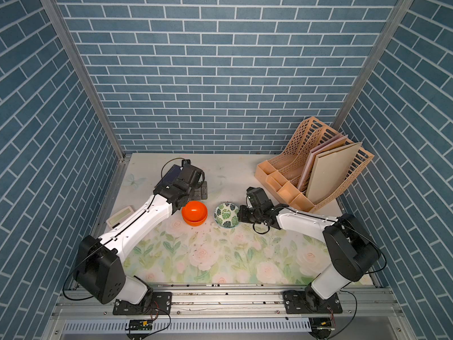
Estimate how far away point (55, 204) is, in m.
0.740
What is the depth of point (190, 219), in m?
0.907
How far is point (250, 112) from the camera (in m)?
1.049
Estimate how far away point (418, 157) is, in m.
0.679
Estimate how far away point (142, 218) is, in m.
0.495
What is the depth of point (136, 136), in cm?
117.3
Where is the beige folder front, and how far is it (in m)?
(331, 168), 0.965 m
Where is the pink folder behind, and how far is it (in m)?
(303, 182), 0.940 m
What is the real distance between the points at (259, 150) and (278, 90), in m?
0.384
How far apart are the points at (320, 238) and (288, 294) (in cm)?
36.6
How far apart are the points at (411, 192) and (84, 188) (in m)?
1.254
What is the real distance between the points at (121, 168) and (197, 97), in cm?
60.0
